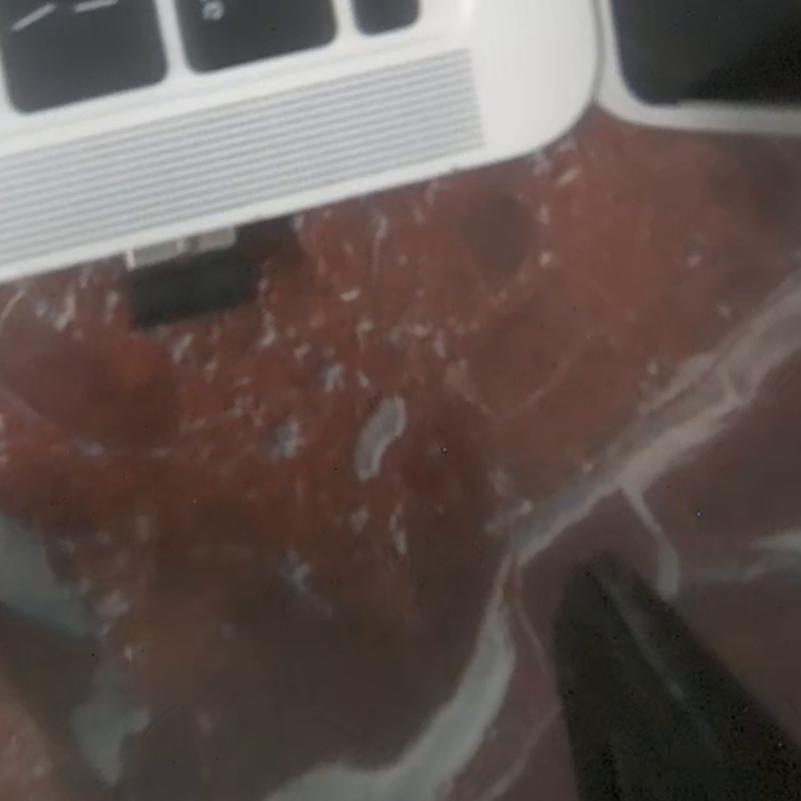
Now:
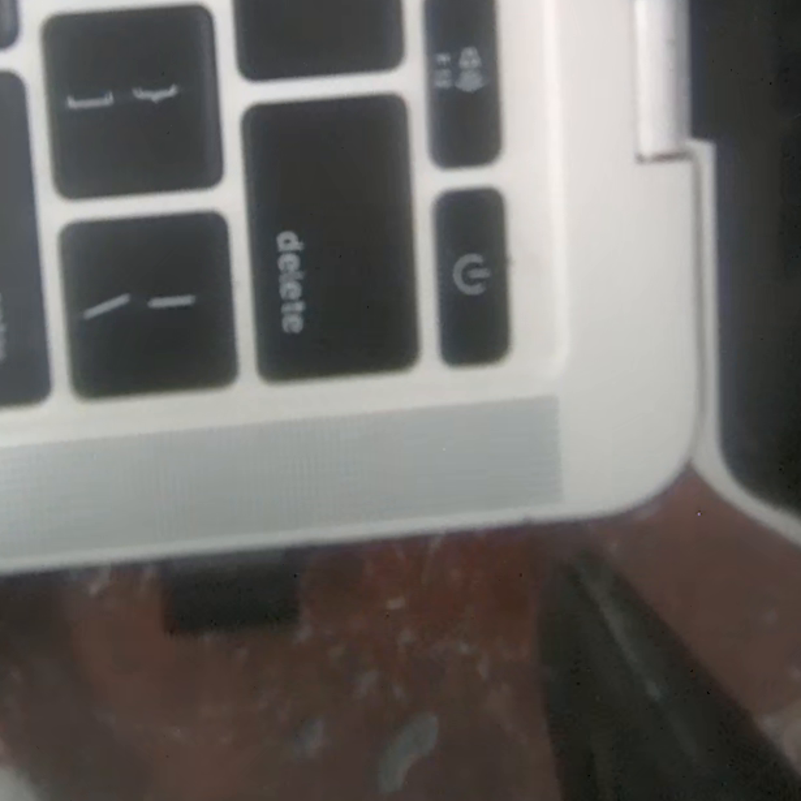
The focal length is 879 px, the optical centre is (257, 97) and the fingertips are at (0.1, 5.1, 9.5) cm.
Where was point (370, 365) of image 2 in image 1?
[292, 43]
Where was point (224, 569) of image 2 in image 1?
[181, 256]
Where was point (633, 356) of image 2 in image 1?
[533, 0]
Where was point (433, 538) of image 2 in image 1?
[376, 220]
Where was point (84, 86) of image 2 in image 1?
out of view
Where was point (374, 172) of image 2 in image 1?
out of view
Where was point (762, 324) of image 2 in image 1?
out of view
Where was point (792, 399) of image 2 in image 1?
out of view
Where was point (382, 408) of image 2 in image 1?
[309, 81]
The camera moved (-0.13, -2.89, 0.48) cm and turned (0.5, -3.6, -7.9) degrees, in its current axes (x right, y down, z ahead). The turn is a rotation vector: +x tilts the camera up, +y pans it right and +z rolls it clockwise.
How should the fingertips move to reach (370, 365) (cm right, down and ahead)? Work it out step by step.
In image 1: (292, 43)
Lens distortion: small
Corrected for the turn = (292, 43) rotated by (-0.5, 3.6, 7.9) degrees = (354, 60)
Parallax in y = 60 − 365 = -305 px
Pixels from centre = 60 − 97 = -37 px
Depth = (focal length × move down − pixels from centre × move ahead) ÷ parallax = (879 × (-2.89) − (-37) × 0.48) ÷ (-305) = (-2540.31 − (-17.76)) ÷ (-305) = -2522.55 ÷ (-305) = 8.3 cm
Right of the camera ≈ 1.1 cm
Down from the camera ≈ 2.3 cm
From the fingertips = (right, down, depth) − fingertips = (1.1, 2.3, 8.3) − (0.1, 5.1, 9.5) = (1.0, -2.8, -1.2) cm
Would the fingertips close on that exact spot? no
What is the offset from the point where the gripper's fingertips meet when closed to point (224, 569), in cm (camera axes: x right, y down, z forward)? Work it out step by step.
In image 1: (181, 256)
Lens distortion: small
Corrected for the turn = (181, 256) rotated by (-0.5, 3.6, 7.9) degrees = (215, 255)
Parallax in y = 255 − 569 = -314 px
Pixels from centre = 255 − 97 = 158 px
Depth = (focal length × move down − pixels from centre × move ahead) ÷ parallax = (879 × (-2.89) − 158 × 0.48) ÷ (-314) = (-2540.31 − 75.84) ÷ (-314) = -2616.15 ÷ (-314) = 8.3 cm
Right of the camera ≈ -0.3 cm
Down from the camera ≈ 4.2 cm
From the fingertips = (right, down, depth) − fingertips = (-0.3, 4.2, 8.3) − (0.1, 5.1, 9.5) = (-0.4, -0.9, -1.2) cm
Would the fingertips close on that exact spot? maybe
